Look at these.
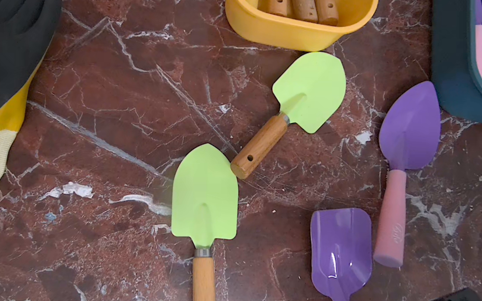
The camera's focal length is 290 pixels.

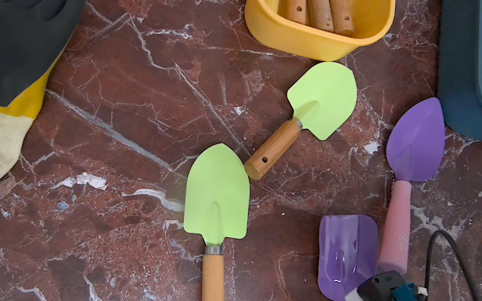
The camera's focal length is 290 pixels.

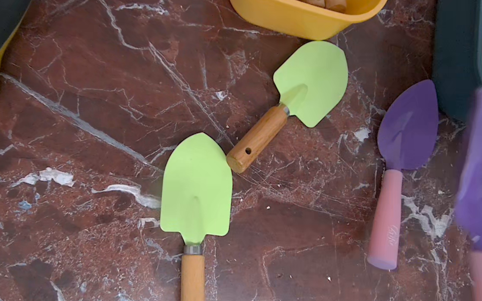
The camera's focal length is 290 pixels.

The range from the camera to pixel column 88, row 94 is 27 cm.
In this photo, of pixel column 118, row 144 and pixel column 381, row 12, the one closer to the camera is pixel column 118, row 144.
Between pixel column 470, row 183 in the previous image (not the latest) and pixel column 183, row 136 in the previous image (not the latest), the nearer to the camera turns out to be pixel column 183, row 136 in the previous image (not the latest).
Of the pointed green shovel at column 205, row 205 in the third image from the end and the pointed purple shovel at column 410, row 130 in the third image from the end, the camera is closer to the pointed green shovel.
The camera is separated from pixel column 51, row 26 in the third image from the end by 28 cm.
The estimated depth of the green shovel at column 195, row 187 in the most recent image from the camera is 29 cm.
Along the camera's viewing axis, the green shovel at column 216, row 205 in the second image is 32 cm out.
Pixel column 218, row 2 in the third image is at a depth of 33 cm.
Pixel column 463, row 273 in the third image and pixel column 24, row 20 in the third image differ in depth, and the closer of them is pixel column 24, row 20 in the third image.
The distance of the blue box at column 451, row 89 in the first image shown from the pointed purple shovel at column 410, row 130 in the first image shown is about 6 cm.
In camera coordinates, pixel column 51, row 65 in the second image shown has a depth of 27 cm.
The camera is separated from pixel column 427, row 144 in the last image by 38 cm.
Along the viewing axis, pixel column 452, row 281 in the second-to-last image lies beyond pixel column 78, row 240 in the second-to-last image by 12 cm.
